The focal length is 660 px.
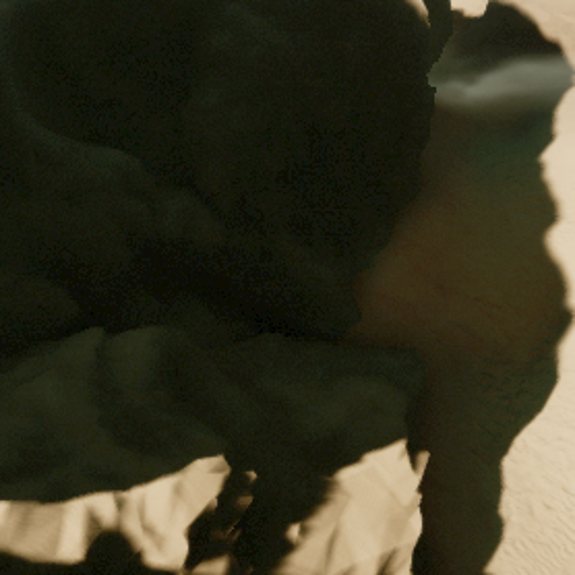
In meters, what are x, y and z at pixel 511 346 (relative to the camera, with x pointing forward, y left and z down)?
(21.32, -7.51, 1.98)

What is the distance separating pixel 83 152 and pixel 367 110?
9431 mm

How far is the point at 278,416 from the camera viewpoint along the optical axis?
15.6m

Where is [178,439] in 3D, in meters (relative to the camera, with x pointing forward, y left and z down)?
(13.34, 2.11, 3.06)

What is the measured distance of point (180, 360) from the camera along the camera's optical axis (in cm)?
1675

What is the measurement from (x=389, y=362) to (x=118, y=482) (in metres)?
9.61

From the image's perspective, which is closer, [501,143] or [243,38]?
[243,38]

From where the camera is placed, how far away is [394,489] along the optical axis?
14.8m

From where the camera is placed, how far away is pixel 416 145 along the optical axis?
982 inches

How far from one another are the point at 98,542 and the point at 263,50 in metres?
16.7

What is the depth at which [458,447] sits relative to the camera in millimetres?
18544

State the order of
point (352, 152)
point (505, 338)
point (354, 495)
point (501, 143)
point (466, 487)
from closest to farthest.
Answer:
point (354, 495)
point (466, 487)
point (505, 338)
point (352, 152)
point (501, 143)

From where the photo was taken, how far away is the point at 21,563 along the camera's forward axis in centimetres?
995

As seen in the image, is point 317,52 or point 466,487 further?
point 317,52

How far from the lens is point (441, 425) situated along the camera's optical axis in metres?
19.2

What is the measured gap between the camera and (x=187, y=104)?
24.2 m

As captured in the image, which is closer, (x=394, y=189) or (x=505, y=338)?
(x=505, y=338)

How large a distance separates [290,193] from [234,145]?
242cm

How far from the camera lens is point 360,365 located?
18.7 m

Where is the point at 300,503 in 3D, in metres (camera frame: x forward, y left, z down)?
(13.52, -0.32, 4.49)

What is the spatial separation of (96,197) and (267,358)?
7.07 metres

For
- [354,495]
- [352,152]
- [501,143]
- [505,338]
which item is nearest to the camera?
[354,495]

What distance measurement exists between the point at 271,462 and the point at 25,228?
31.4 feet
